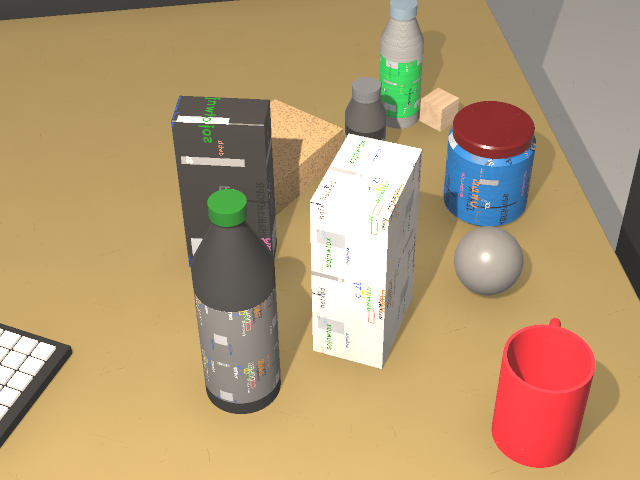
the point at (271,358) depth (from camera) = 93 cm
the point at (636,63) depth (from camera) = 274 cm
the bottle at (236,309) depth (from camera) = 86 cm
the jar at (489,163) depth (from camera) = 107 cm
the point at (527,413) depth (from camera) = 87 cm
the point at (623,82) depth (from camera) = 268 cm
